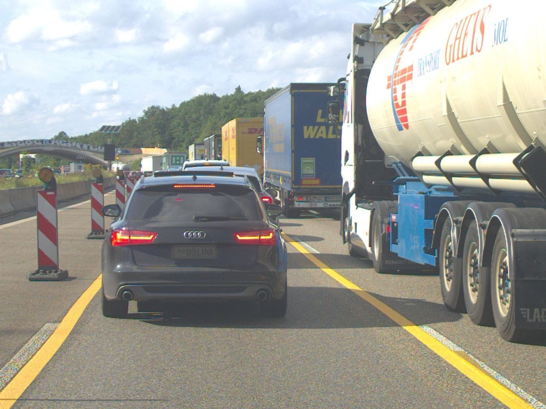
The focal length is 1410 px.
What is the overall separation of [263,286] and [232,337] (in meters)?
0.77

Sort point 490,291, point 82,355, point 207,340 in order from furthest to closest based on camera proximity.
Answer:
point 490,291
point 207,340
point 82,355

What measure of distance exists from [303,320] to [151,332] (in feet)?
5.69

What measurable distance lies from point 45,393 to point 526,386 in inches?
133

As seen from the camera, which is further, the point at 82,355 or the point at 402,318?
the point at 402,318

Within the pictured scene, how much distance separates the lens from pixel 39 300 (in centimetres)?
1595

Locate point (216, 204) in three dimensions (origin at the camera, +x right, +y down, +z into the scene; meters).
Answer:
(-0.55, 0.00, 13.53)

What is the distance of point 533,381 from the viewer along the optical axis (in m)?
10.3

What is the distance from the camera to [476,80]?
1350cm

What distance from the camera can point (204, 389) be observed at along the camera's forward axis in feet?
31.8

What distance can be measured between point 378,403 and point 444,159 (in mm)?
7542

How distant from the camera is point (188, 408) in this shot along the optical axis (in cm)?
888

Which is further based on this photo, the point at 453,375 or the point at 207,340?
the point at 207,340

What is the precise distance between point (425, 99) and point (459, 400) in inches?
313

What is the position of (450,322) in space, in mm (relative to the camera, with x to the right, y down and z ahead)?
(1748, 1162, 13974)

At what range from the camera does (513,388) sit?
987 centimetres

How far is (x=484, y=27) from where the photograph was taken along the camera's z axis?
1337cm

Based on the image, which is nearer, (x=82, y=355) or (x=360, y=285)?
(x=82, y=355)

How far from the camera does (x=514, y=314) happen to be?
1230cm

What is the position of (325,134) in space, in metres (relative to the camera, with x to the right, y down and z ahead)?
(1.53, -2.04, 41.18)

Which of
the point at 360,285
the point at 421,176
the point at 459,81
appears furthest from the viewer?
the point at 421,176

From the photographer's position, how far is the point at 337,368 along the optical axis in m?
10.8

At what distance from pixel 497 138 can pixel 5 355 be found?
5.43 m
